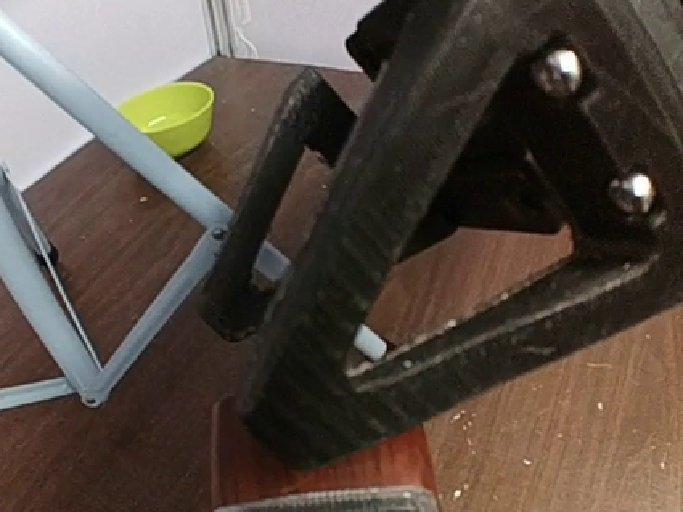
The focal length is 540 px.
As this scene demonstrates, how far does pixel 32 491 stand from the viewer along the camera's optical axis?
0.27 meters

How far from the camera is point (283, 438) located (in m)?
0.07

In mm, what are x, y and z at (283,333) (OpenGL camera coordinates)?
(-7, -10, -68)

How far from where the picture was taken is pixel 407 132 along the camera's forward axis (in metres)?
0.06

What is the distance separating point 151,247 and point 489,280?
0.27m

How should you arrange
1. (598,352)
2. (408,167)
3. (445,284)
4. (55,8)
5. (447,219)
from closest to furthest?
(408,167)
(447,219)
(598,352)
(445,284)
(55,8)

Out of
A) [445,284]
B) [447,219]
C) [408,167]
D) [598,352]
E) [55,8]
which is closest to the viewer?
[408,167]

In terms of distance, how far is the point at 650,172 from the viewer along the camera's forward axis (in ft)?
0.23

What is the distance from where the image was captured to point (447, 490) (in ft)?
0.89

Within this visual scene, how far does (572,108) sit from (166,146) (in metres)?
0.49

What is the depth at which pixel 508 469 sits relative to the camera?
0.28 m

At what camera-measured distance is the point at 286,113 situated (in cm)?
14.5

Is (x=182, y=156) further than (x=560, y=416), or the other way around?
(x=182, y=156)

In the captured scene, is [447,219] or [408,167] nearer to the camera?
[408,167]

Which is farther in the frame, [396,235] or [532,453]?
[532,453]

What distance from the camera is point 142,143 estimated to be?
0.20m

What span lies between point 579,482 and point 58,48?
0.66 metres

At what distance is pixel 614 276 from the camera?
7.5 centimetres

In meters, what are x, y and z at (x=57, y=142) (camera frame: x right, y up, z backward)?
(-0.339, 0.140, -0.578)

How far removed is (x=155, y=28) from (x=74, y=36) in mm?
141

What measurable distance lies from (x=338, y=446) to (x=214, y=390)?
0.893ft

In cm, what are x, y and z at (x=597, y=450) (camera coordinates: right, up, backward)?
(15.1, -11.2, -27.9)

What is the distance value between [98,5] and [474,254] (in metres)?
0.54
